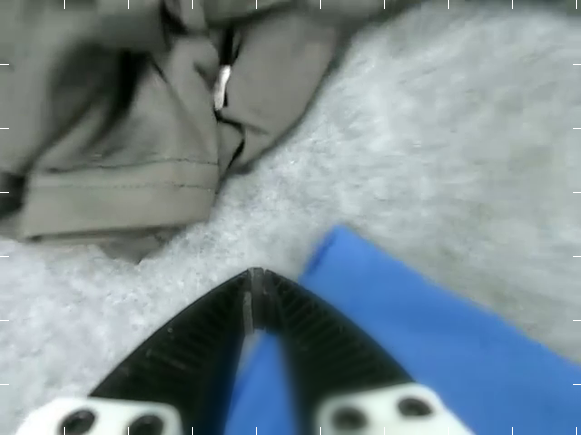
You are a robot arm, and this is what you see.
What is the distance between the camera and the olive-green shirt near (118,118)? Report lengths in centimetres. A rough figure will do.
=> 11
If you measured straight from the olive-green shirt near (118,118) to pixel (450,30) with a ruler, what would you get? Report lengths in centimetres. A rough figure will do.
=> 10
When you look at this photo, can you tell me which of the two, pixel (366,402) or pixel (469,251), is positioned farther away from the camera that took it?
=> pixel (469,251)
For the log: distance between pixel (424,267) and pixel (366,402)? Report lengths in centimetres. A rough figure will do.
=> 9
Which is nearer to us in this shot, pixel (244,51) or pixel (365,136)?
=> pixel (244,51)
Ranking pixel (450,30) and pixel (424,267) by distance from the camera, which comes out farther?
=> pixel (424,267)
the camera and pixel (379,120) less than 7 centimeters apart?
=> No.
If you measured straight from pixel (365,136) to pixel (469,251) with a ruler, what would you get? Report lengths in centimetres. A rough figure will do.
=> 6
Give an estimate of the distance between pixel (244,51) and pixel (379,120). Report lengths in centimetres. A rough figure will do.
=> 5
